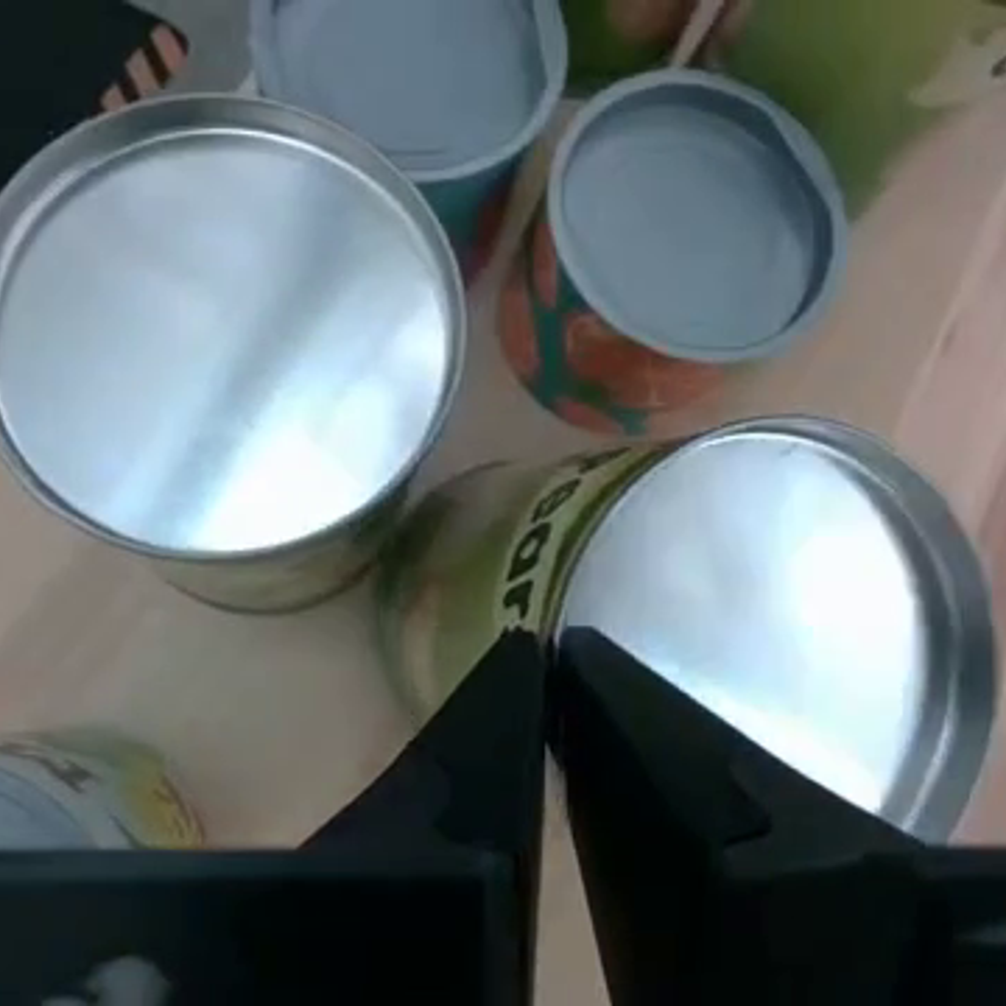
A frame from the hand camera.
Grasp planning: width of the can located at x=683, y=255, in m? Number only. 0.058
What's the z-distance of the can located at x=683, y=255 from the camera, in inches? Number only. 7.1
